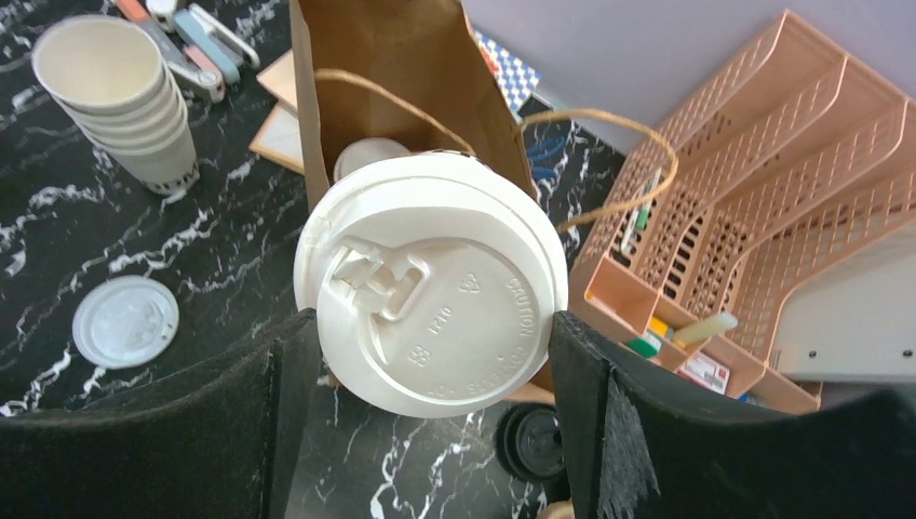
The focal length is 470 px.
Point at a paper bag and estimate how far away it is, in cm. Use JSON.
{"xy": [399, 42], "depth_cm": 33.9}
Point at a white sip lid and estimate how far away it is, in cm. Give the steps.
Position in the image: (430, 270)
Edge pixels: (373, 164), (495, 403)
Apparent size = sqrt((495 - 373)^2 + (403 - 164)^2) = 268 px
Actual size ≈ 8.6 cm
Distance from the camera = focal length * actual size / apparent size = 470 * 8.6 / 268 = 15.1 cm
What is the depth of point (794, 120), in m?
0.518
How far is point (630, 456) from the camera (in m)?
0.082
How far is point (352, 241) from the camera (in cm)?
13.7
